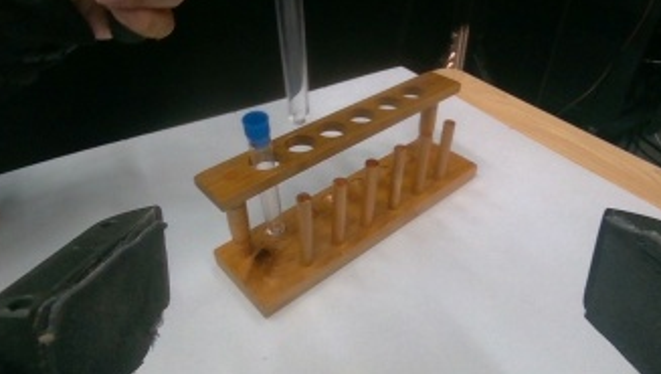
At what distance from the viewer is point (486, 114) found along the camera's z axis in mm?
514

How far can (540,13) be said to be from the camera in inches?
53.78

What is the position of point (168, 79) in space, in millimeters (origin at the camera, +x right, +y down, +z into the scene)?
(-377, -250, 1031)

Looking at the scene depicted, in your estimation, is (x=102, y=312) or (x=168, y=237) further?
(x=168, y=237)

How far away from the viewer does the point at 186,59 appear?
1035mm

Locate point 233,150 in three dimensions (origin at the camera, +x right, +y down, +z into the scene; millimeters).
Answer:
(-101, -38, 461)

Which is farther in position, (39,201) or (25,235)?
(39,201)

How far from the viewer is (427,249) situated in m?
0.344

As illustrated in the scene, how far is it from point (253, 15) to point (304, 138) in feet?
2.874

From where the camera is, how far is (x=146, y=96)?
3.343 ft

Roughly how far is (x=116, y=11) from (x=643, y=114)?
5.515ft

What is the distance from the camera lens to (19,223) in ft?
1.241

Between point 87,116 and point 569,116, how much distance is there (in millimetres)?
1433

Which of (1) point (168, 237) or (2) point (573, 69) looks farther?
(2) point (573, 69)

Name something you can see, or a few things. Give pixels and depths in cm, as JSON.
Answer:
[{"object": "brown wooden peg rack", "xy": [338, 201], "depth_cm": 30.2}]

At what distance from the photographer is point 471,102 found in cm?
58.6

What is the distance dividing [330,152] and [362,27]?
1.177m

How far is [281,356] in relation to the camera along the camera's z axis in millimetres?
272
